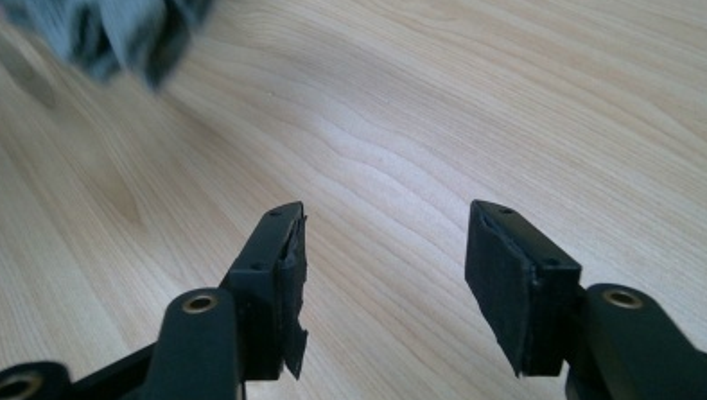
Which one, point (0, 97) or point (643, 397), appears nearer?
point (643, 397)

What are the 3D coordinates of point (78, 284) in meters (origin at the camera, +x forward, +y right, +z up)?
(0.210, -0.149, -0.046)

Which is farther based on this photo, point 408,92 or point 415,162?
point 408,92

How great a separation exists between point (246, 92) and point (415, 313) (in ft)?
0.59

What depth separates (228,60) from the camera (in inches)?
11.04

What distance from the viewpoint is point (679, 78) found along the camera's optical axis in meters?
0.21

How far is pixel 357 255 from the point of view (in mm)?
191

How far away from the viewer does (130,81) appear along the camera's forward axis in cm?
28.9

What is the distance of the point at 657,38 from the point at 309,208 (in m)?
0.23

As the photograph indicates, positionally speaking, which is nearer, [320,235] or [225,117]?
[320,235]

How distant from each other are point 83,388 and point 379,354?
127mm

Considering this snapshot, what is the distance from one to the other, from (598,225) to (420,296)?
0.09 m

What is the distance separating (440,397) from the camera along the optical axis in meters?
0.16

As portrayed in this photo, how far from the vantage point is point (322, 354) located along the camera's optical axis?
6.74 inches

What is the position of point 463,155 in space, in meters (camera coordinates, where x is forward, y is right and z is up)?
(0.209, 0.059, 0.024)

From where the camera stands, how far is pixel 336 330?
17.5 cm

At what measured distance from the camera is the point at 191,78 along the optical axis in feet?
0.91
